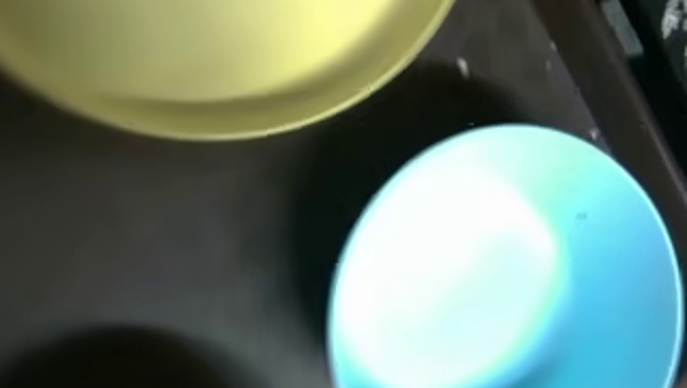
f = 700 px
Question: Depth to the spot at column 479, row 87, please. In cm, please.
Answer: Around 25.8 cm.

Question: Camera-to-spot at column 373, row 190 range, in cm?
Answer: Roughly 24.6 cm.

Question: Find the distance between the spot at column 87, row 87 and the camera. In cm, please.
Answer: It's roughly 21.9 cm from the lens.

